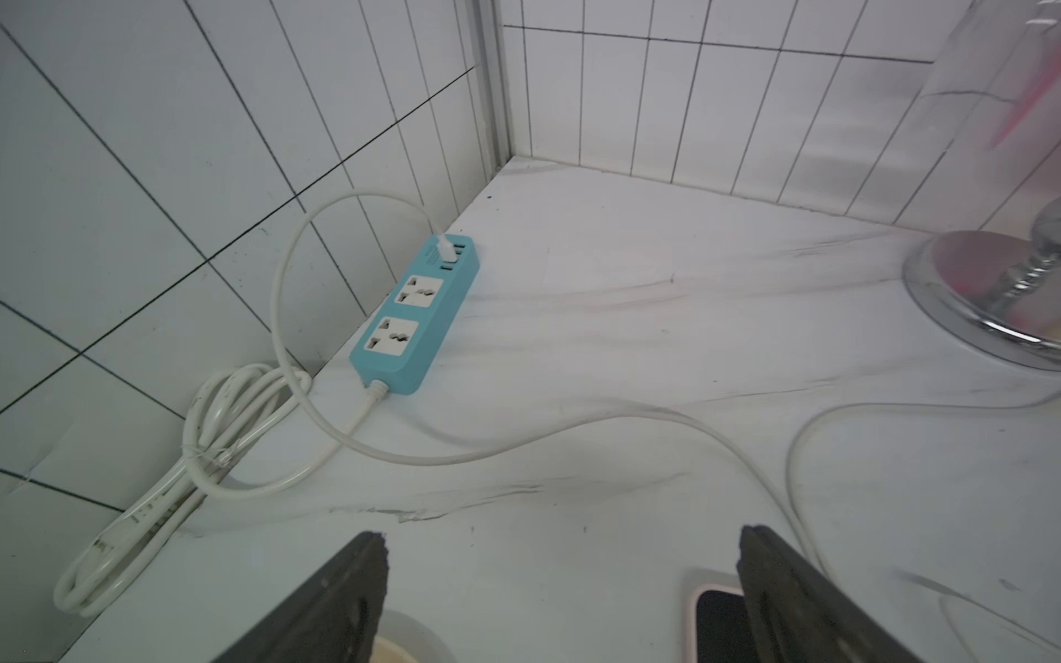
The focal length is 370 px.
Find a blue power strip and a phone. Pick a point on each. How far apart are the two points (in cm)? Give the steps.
Blue power strip: at (395, 348), depth ≈ 29.5 cm
Phone: at (720, 641), depth ≈ 19.5 cm
Gap in the image plane ≈ 25.2 cm
Depth gap = 29.5 − 19.5 = 10.0 cm
Distance = √(gap in the image plane² + depth gap²) = √(25.2² + 10.0²) = 27.1 cm
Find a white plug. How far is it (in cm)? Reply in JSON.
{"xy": [447, 252], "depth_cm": 34.8}
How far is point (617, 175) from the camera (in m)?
0.49
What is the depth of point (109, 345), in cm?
24.6
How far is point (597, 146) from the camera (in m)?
0.51
